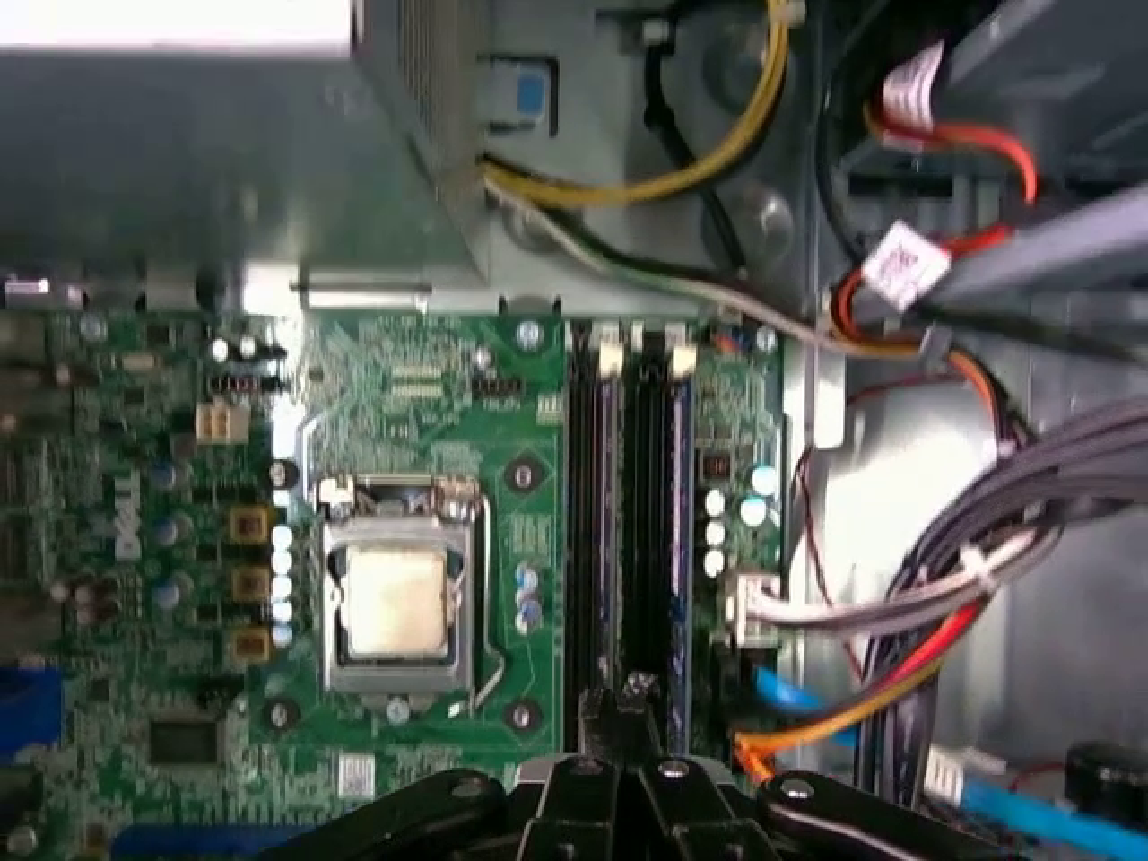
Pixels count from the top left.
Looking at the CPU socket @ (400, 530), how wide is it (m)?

0.045 m.

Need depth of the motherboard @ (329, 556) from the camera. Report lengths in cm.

21.2 cm.

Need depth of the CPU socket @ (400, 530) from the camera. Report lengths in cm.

21.3 cm.

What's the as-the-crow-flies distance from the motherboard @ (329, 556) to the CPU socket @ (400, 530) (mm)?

23 mm.

